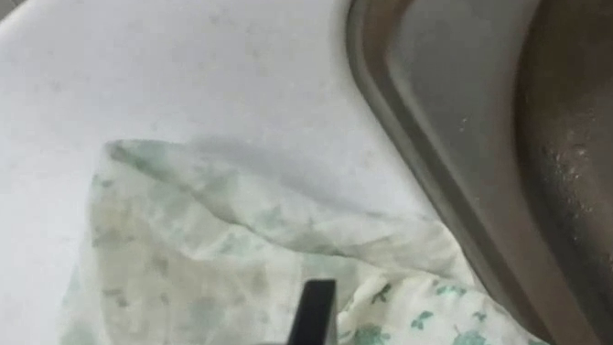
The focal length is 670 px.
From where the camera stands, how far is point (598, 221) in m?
0.413

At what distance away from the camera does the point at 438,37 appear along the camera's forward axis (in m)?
0.254

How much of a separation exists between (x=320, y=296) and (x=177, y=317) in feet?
0.464

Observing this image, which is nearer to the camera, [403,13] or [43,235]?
[403,13]

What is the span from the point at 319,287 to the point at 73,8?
0.554 ft

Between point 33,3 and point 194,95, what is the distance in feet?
0.219

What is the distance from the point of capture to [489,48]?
253mm

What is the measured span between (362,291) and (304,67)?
0.086 meters

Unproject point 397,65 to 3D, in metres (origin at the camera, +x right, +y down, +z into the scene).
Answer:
(0.035, -0.040, 0.256)

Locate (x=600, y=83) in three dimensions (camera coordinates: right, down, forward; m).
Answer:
(0.181, -0.055, 0.400)

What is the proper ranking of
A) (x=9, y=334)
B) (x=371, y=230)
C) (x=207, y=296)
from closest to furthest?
(x=371, y=230)
(x=207, y=296)
(x=9, y=334)

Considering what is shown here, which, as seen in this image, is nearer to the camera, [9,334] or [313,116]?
[313,116]

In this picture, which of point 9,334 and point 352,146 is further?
point 9,334

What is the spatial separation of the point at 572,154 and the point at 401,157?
0.669ft

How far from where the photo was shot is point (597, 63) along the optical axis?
397mm

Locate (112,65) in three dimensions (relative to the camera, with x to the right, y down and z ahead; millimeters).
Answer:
(-72, -39, 268)

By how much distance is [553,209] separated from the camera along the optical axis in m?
0.398

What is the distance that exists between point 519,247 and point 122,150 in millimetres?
156

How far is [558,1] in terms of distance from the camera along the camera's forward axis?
39.2 centimetres

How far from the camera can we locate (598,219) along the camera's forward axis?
1.355ft

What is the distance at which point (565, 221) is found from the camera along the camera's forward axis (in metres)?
0.403

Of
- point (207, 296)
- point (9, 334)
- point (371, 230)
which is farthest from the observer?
point (9, 334)

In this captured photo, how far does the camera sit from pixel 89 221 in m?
0.250
